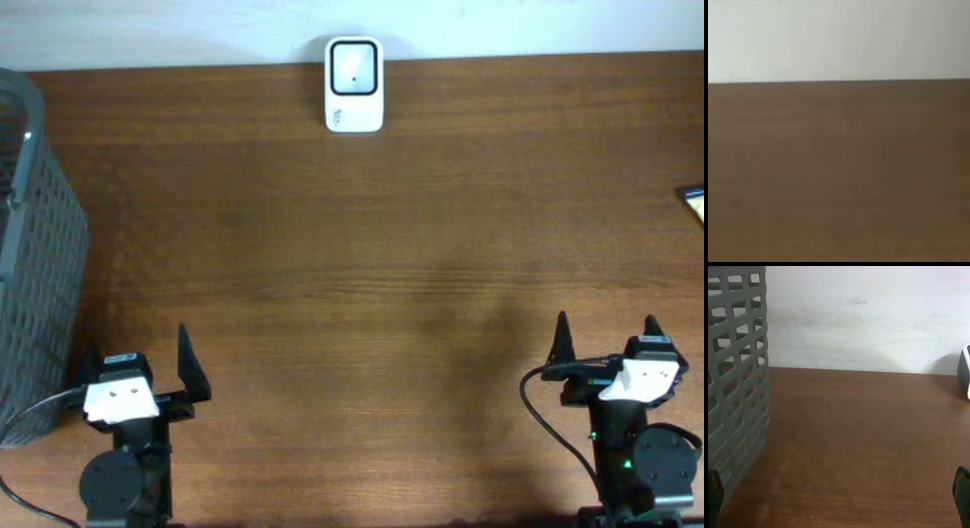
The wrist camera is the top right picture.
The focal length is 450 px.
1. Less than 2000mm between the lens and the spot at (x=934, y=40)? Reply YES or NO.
YES
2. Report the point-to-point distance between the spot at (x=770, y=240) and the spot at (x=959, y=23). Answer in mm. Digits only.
428
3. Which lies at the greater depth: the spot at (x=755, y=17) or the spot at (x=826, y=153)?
spot at (x=755, y=17)
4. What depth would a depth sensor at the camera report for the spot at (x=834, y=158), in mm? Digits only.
467
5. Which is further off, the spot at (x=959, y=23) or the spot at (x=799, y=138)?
spot at (x=959, y=23)
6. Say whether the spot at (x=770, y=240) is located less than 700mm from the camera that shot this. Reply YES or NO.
YES
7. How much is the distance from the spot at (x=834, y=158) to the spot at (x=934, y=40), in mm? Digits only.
271
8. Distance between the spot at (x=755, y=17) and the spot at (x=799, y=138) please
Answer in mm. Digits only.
189
